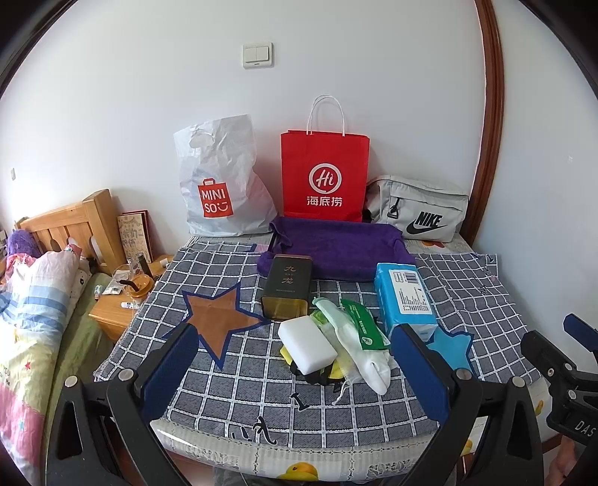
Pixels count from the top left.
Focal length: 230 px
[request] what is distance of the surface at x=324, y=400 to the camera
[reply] 11 inches
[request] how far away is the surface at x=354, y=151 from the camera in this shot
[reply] 21 inches
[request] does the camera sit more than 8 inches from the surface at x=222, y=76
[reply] yes
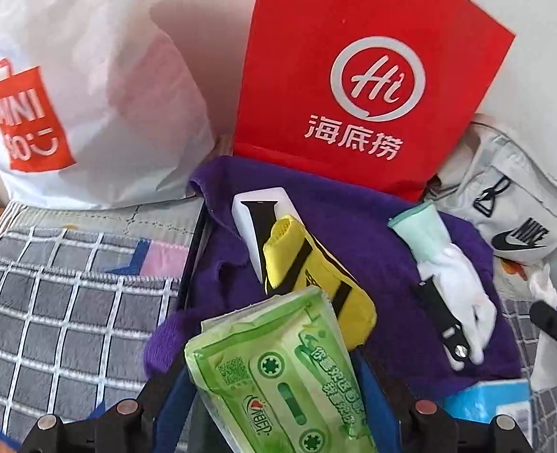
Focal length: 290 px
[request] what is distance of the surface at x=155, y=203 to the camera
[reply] 11 inches
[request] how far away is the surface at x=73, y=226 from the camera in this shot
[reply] 9 inches
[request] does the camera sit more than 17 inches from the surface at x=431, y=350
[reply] no
